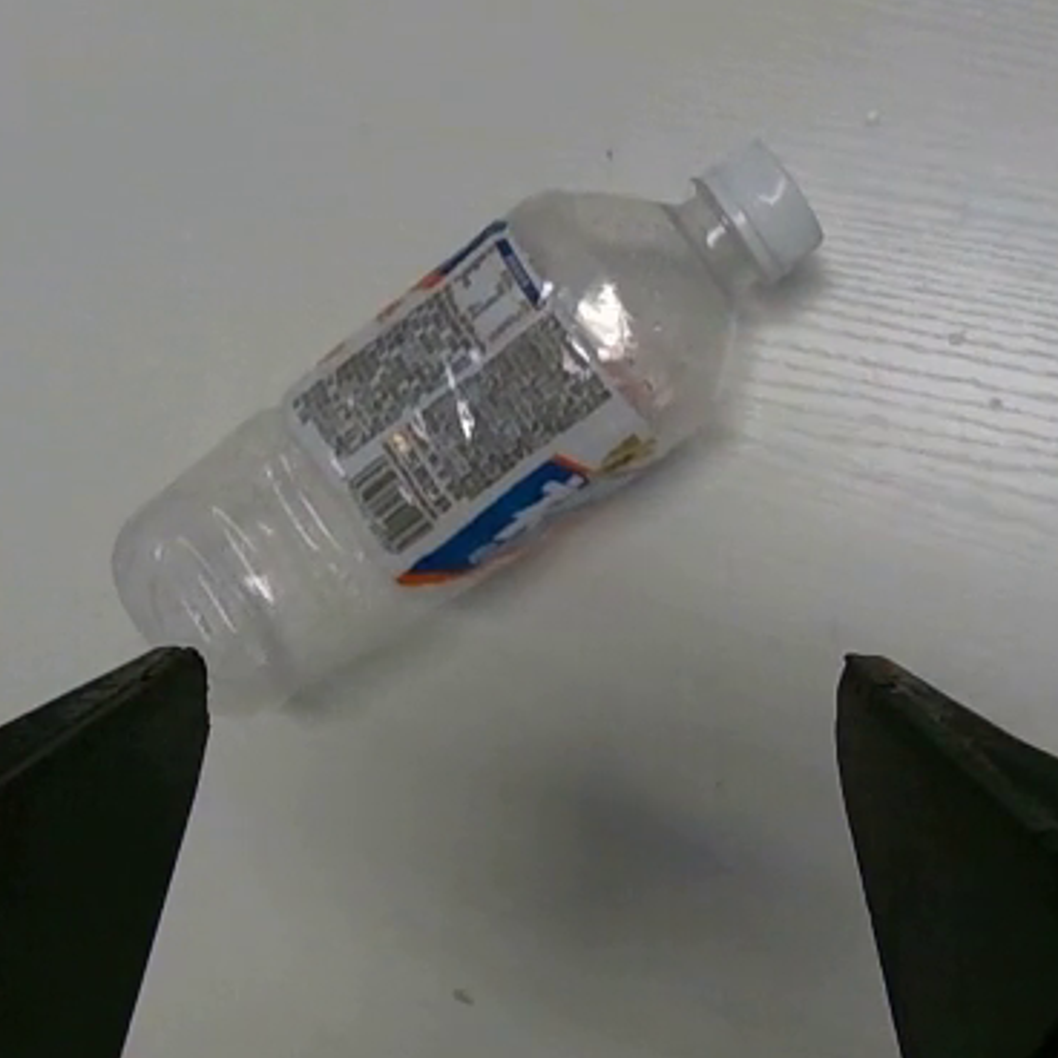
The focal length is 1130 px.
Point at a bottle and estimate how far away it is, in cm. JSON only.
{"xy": [556, 355], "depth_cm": 25.2}
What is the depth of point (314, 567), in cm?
27.6
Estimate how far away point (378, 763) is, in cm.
33.8
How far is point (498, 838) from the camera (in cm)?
32.8
